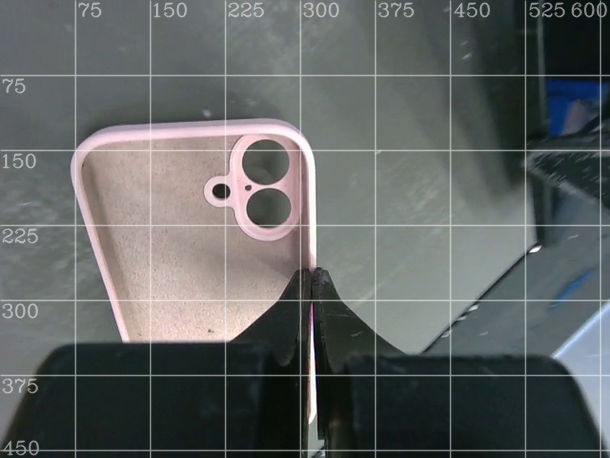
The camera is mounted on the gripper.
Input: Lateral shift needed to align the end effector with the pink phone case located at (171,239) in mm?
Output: Left: 52 mm
